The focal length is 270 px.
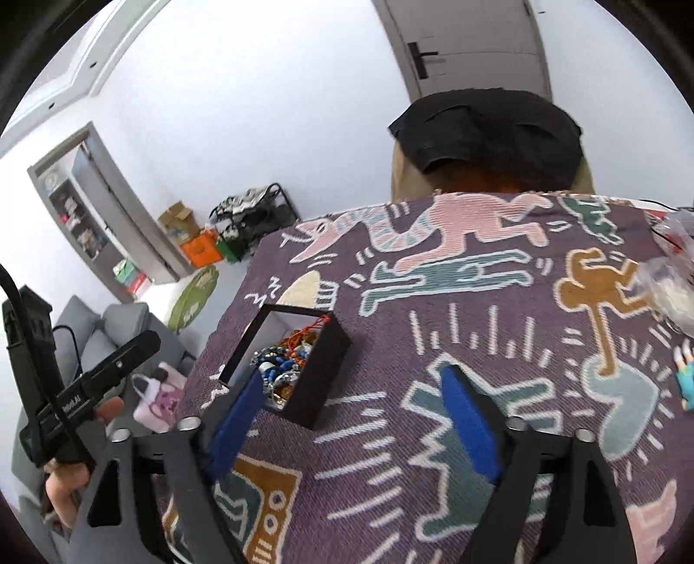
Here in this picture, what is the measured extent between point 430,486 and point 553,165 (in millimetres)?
621

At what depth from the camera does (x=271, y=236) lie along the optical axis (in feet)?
1.75

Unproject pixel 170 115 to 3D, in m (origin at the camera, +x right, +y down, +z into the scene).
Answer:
(-1.386, -1.405, 1.323)

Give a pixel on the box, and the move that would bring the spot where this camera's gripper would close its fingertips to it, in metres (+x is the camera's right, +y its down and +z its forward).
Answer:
(321, 391), offset (-0.032, 0.059, 0.135)

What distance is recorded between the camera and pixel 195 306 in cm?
198.2

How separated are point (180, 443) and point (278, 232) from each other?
50.3cm

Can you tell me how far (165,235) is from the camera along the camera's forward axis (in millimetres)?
2148

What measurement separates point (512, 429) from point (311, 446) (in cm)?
22.4

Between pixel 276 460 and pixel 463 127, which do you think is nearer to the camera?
pixel 276 460

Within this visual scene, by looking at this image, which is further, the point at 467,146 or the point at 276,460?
the point at 467,146

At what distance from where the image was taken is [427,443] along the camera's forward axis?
8.17 inches

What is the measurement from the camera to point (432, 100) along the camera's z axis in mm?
502

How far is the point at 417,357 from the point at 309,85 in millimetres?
1639

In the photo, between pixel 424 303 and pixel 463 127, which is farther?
pixel 463 127

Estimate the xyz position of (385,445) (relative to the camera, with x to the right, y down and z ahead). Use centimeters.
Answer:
(3.2, 13.6, 21.9)

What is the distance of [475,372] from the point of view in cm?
23.5

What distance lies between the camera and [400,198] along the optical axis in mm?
593

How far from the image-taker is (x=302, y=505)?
19.7 centimetres
